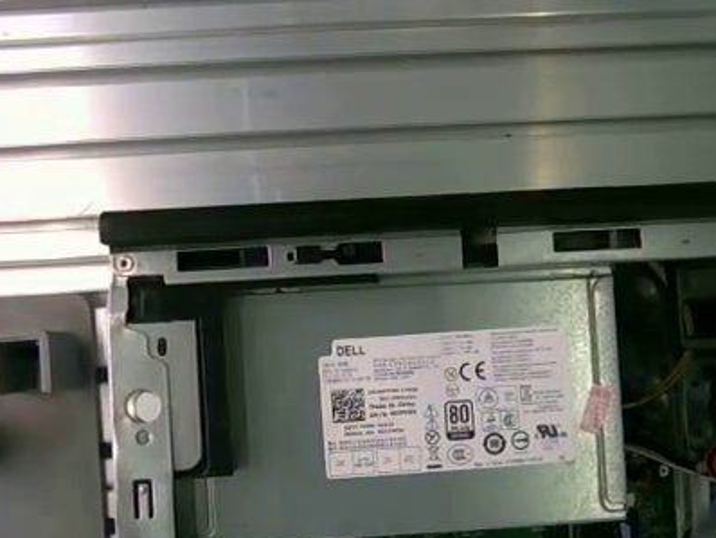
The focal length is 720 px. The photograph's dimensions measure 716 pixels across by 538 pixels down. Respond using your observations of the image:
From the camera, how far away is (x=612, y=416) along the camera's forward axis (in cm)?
22.4

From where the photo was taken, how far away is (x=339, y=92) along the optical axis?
390mm

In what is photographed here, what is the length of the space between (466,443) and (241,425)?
0.069 metres

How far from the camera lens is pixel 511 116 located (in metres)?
0.399

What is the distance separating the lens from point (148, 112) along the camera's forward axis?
1.239ft

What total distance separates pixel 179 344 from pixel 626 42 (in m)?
0.322

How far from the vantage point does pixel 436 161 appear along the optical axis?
1.286ft

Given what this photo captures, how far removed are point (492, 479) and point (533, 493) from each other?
14 mm

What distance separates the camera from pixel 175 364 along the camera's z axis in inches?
7.87

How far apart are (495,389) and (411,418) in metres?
0.028

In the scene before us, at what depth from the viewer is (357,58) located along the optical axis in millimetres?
393

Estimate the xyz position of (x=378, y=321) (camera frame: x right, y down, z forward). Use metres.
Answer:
(0.006, 0.016, 0.220)

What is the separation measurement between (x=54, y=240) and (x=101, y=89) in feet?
0.277

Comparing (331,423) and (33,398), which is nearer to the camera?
(331,423)

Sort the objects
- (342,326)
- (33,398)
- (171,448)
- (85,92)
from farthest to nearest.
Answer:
1. (85,92)
2. (33,398)
3. (342,326)
4. (171,448)

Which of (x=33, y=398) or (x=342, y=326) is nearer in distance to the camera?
(x=342, y=326)

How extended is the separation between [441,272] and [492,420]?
4.8cm

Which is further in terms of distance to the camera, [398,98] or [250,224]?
[398,98]

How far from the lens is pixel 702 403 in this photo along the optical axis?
37.6 cm

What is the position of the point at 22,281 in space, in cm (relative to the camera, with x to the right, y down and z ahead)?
(-17.6, 0.6, 36.1)

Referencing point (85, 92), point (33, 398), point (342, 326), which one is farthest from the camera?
point (85, 92)

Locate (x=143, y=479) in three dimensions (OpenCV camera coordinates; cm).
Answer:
(-6.1, 6.0, 19.5)

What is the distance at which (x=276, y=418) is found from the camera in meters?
0.213
